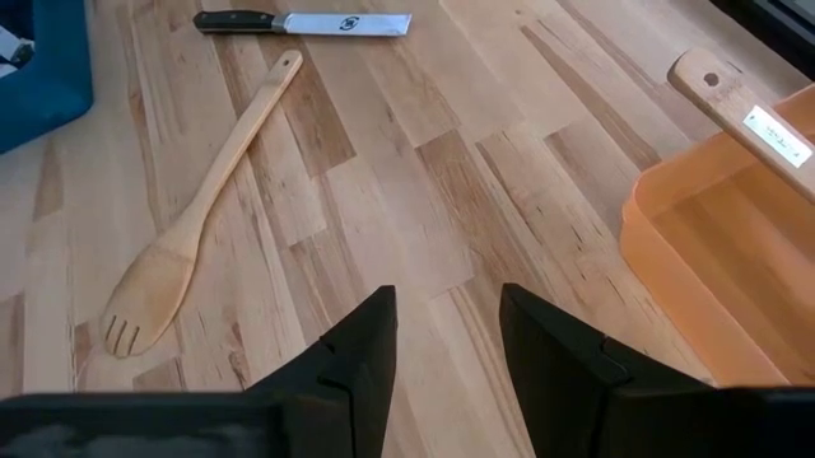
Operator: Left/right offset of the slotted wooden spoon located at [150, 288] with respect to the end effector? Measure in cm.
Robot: left 22.0
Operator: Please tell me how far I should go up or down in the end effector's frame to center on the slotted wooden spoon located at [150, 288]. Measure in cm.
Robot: down 10.2
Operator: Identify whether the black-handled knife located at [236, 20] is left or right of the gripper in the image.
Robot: left
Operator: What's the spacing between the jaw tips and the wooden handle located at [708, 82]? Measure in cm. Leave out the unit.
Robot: 20.5
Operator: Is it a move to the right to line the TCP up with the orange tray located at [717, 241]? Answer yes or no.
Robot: yes
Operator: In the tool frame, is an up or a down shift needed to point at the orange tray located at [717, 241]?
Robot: down
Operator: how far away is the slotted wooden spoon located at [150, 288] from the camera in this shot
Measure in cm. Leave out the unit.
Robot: 32.2
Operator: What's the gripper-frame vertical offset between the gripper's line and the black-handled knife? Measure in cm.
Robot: up 10.7
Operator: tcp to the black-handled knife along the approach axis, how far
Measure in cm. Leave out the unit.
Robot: 37.8
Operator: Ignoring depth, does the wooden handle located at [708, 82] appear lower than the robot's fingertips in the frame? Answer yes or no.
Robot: no
